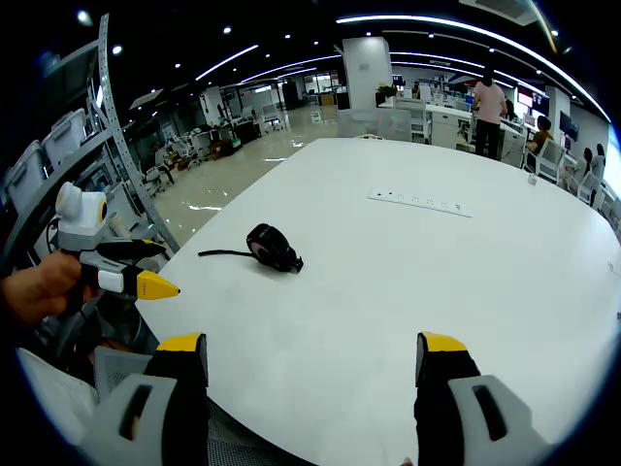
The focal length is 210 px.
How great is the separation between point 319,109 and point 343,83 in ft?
3.495

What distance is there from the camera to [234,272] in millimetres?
414

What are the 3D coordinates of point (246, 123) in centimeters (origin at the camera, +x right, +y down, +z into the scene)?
(-168.4, -289.9, 435.6)

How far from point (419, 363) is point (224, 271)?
16.72 inches

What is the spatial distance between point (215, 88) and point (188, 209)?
4467mm

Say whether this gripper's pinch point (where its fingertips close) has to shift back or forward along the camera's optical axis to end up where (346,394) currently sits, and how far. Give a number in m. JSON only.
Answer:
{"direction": "forward", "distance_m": 0.088}

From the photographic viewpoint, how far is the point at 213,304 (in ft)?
1.171

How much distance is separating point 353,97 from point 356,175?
5.018 meters

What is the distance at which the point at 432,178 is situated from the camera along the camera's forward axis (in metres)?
0.584

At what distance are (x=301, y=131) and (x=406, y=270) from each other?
16.110 ft

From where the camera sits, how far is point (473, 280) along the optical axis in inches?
11.70

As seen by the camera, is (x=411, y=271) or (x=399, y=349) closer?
(x=399, y=349)

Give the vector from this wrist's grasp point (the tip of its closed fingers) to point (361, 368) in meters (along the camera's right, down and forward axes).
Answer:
(0.061, 0.115, 0.113)

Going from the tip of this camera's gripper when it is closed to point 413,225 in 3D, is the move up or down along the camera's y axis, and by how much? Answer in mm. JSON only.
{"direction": "up", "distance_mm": 94}

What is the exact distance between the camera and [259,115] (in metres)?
4.898

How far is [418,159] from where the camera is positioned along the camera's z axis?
2.330 ft

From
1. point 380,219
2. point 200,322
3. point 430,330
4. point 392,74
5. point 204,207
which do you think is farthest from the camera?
point 392,74

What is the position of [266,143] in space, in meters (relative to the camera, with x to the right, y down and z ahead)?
(-1.088, -2.190, 4.211)

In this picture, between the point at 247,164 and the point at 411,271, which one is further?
the point at 247,164

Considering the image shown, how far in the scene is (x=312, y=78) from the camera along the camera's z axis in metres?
4.767

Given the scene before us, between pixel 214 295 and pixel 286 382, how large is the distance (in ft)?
0.750

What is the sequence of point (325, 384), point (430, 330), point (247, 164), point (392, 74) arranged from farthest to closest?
1. point (392, 74)
2. point (247, 164)
3. point (430, 330)
4. point (325, 384)

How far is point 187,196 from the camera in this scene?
2879 mm

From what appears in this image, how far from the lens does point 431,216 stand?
447 millimetres

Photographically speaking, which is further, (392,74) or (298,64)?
(298,64)

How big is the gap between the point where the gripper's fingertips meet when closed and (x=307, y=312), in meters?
0.204

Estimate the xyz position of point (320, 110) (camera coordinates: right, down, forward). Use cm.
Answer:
(18.3, -377.7, 514.3)
